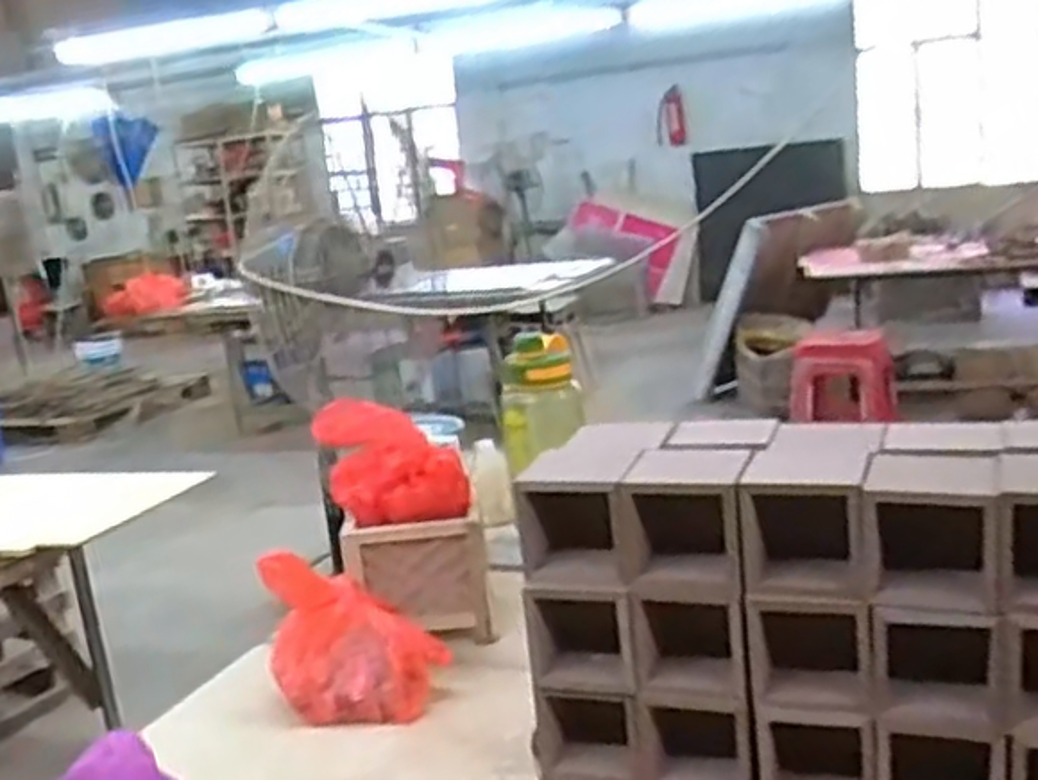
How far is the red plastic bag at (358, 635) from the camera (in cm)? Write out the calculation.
Endpoints: (256, 564), (431, 686)
Physical size ≈ 19.6 cm
Size in pixels = √((431 − 256)² + (686 − 564)²) = 213 px
Focal length ≈ 1060 px
Depth = focal length × physical size ÷ size in pixels = 1060 × 19.6 ÷ 213 = 97.5 cm
